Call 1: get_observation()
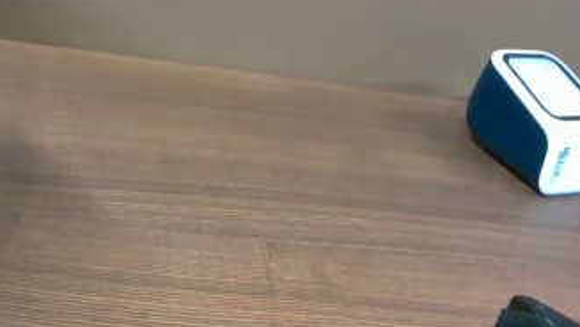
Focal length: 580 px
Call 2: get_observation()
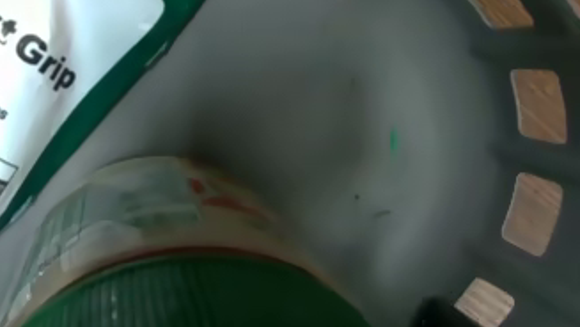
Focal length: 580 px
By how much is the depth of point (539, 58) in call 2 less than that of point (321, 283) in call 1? 0.242 metres.
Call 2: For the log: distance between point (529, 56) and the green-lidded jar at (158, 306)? 0.096 metres.
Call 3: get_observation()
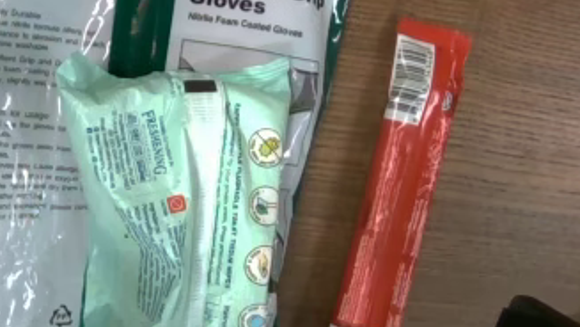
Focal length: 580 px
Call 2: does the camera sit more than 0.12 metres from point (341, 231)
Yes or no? Yes.
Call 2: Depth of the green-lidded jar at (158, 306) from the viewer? 0.067 metres.
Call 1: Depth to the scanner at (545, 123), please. 0.513 metres.
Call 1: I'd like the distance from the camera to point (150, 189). 0.401 metres.
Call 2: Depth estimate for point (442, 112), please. 0.151 metres.
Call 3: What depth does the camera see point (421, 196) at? 0.235 metres.
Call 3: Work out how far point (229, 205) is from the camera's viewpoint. 0.185 metres.
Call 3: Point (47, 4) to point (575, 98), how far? 0.215 metres.
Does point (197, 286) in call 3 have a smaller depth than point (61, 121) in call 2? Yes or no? No.
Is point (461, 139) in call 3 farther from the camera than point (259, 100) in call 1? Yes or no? No.
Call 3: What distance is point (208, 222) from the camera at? 0.183 metres.
